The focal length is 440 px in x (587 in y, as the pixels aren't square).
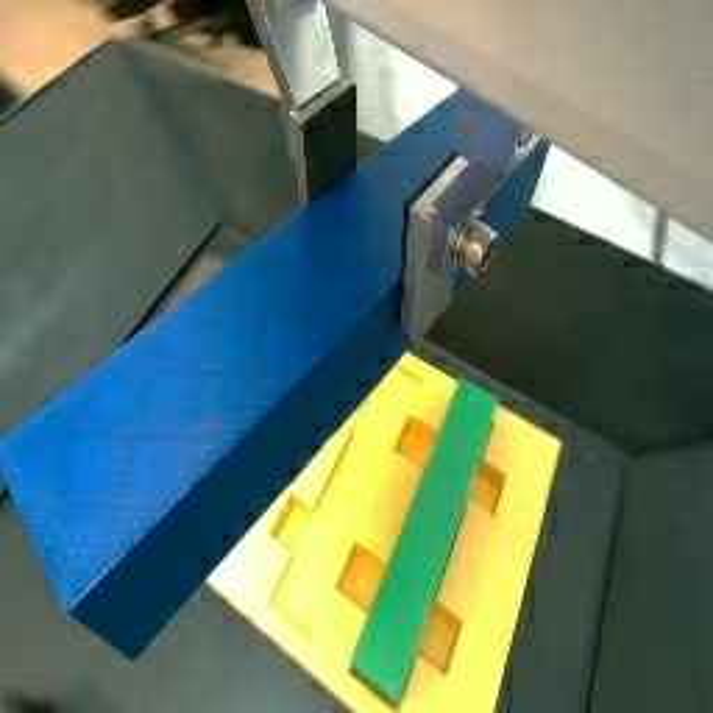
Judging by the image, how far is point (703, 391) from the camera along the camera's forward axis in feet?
1.228

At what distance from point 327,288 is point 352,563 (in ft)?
0.919

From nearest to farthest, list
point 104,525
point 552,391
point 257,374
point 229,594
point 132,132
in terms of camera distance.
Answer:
point 104,525
point 257,374
point 229,594
point 552,391
point 132,132

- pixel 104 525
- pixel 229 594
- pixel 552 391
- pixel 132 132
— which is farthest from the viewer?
pixel 132 132

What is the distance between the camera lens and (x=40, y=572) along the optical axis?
1.310 feet

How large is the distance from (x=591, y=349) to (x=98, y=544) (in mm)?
428

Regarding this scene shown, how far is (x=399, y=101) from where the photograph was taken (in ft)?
1.714

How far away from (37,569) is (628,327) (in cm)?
56.4

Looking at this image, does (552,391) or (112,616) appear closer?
(112,616)

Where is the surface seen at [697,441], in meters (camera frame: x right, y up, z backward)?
(0.319, -0.059, -0.393)

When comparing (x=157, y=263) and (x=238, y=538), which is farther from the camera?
(x=157, y=263)

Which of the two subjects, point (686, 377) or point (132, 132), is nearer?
point (686, 377)

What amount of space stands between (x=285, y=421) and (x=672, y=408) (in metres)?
0.419

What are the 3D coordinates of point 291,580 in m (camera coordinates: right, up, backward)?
(-0.046, -0.135, -0.346)

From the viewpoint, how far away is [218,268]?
564 millimetres

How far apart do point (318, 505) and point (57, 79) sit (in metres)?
0.444

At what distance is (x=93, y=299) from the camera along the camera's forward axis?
0.491 metres

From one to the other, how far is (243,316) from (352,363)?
0.034 metres

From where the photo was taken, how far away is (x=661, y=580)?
1.154ft

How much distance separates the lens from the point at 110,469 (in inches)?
4.01

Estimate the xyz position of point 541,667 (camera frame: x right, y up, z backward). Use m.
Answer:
(0.162, -0.196, -0.362)

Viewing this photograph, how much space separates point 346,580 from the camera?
1.199 feet

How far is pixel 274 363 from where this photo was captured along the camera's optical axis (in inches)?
4.69
